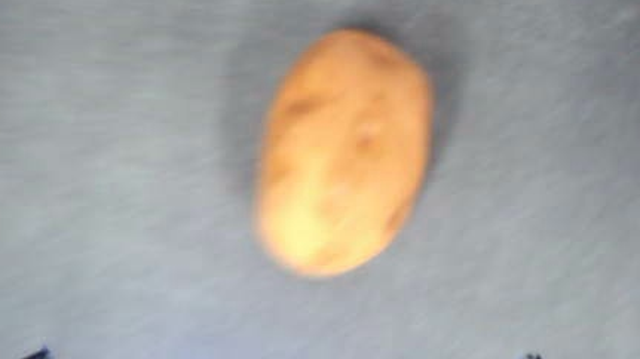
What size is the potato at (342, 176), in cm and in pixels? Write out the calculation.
Actual size ~ 9.7 cm
Opposite edges: (330, 276), (360, 30)
Apparent size = sqrt((360 - 330)**2 + (276 - 30)**2) = 248 px
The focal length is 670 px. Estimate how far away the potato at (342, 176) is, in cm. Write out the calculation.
Depth = focal length * actual size / apparent size = 670 * 9.7 / 248 = 26.2 cm
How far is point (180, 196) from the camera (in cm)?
31.0
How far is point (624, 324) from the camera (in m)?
0.294
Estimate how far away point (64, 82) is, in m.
0.310
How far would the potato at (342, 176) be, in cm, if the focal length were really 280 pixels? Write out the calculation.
Depth = focal length * actual size / apparent size = 280 * 9.7 / 248 = 11.0 cm
